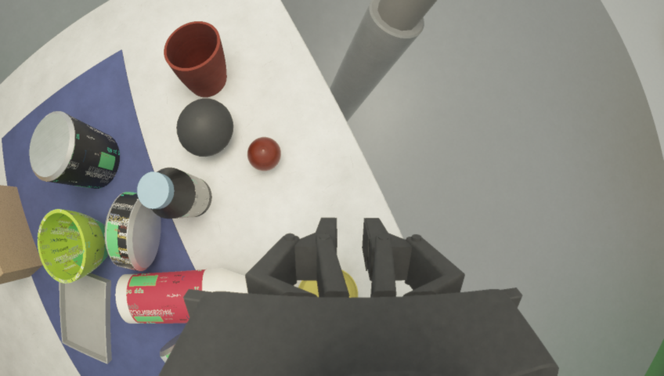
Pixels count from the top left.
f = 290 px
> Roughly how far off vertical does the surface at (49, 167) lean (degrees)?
~90°
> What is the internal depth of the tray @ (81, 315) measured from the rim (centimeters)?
~1.2 centimeters
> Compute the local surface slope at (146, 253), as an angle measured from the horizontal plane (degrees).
~90°
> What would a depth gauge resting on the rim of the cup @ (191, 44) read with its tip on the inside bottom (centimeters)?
~8.7 centimeters
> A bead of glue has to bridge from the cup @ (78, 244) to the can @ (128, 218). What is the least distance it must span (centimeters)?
~2.6 centimeters
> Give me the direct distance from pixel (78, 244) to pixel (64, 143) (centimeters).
~15.8 centimeters
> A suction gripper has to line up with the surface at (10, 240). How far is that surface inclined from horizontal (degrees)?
~90°
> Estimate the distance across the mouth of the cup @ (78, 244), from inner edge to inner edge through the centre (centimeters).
~7.4 centimeters
